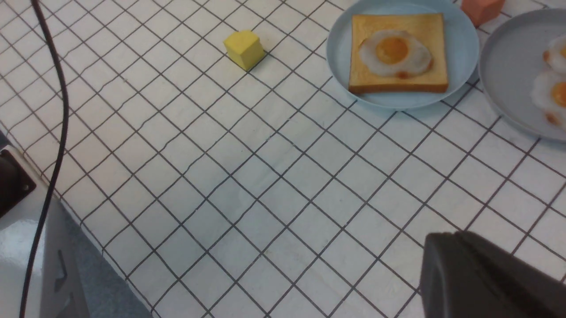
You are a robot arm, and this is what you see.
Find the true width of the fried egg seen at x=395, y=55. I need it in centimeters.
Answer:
8.9 cm
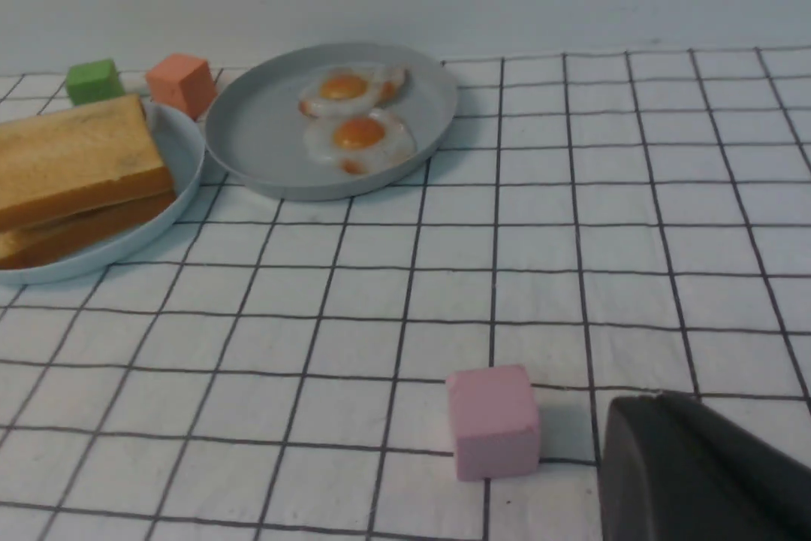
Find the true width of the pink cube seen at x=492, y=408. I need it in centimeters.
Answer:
3.6 cm
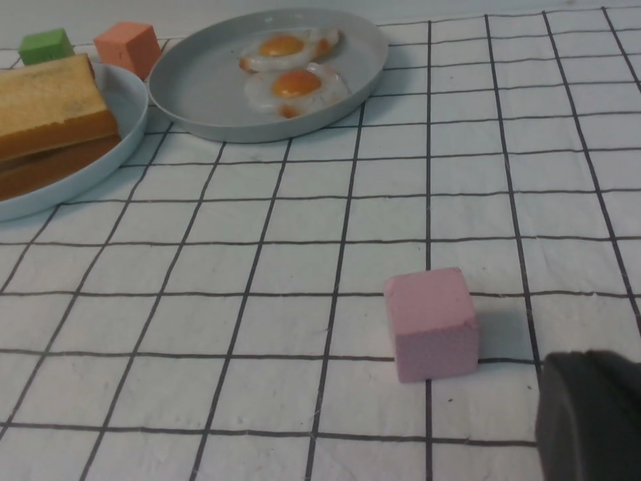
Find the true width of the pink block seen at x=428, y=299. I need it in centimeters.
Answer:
3.5 cm
